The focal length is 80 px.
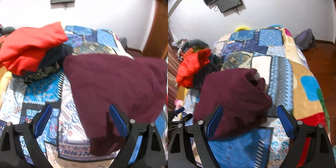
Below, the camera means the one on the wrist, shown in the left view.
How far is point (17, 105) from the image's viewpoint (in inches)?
9.28

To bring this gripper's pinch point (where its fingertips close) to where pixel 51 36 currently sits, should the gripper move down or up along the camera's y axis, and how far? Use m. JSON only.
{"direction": "up", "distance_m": 0.172}

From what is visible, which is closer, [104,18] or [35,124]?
[35,124]

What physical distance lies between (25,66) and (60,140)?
224mm

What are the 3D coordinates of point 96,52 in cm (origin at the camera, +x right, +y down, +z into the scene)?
(5.9, -14.9, 34.8)

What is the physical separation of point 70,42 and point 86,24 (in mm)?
1109

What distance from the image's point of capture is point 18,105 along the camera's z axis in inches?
9.38

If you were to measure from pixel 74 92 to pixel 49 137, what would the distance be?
0.150 meters

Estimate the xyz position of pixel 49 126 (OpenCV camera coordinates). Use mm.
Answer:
(-99, 122, 187)

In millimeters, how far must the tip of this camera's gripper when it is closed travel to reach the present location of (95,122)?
61

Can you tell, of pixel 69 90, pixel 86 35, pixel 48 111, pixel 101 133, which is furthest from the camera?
pixel 86 35

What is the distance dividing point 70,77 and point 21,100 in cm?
24.1

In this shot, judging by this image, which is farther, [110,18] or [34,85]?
[110,18]

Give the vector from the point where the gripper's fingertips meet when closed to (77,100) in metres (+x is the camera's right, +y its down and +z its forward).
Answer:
(-0.011, 0.008, 0.068)

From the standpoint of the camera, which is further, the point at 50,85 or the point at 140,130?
the point at 50,85

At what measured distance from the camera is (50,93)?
10.43 inches

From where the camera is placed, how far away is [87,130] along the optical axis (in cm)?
14.9

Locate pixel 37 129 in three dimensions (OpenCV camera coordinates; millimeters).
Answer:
(-45, 45, 58)

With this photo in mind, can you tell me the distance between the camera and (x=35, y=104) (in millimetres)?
252

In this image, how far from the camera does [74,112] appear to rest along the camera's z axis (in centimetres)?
19.8

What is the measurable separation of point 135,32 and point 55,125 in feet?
7.286

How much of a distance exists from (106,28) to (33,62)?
1600mm

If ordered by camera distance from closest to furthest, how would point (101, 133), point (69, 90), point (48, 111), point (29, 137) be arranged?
point (29, 137) → point (48, 111) → point (101, 133) → point (69, 90)

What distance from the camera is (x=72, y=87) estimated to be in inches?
9.01

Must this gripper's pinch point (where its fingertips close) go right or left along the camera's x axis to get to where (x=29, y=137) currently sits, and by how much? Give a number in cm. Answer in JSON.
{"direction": "left", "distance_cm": 3.9}

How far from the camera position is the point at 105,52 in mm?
350

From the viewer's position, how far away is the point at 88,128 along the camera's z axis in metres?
0.150
